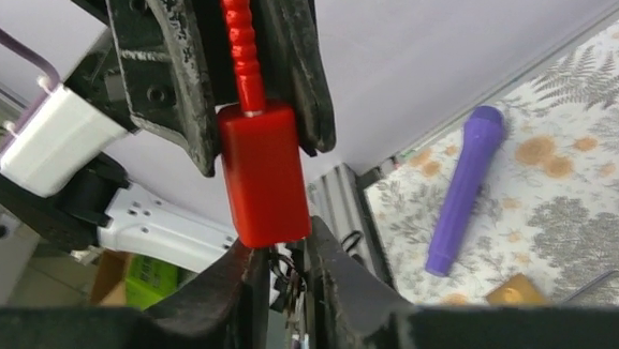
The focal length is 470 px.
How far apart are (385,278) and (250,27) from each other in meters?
0.557

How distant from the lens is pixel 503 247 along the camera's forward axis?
20.56 inches

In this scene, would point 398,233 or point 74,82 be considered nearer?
point 74,82

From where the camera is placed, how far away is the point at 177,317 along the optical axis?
0.228ft

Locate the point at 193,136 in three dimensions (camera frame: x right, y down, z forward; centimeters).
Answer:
(-2.6, -0.9, 10.3)

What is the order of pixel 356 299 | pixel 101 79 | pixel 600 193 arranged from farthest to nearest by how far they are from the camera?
1. pixel 600 193
2. pixel 101 79
3. pixel 356 299

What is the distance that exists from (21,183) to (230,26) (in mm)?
394

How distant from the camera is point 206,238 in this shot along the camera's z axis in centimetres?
48.3

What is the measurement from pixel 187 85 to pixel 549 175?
0.533 metres

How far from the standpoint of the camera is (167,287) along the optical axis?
0.903m

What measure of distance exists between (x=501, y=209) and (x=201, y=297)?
53.4 centimetres

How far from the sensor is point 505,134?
61.8cm

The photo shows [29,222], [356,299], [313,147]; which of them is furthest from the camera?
[29,222]

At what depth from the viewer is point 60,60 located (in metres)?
0.650

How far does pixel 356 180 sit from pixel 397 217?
157 millimetres

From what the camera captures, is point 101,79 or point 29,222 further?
point 29,222

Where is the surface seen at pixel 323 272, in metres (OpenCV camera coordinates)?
(0.003, 0.020, 0.096)

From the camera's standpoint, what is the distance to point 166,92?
14.4cm

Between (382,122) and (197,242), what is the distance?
0.418 m

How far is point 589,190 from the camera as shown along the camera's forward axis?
0.499m

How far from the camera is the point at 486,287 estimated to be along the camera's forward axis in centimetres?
50.8

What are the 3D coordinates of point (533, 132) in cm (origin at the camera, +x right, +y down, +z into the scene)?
(28.1, -5.4, 59.2)

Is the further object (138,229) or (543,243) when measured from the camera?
(543,243)
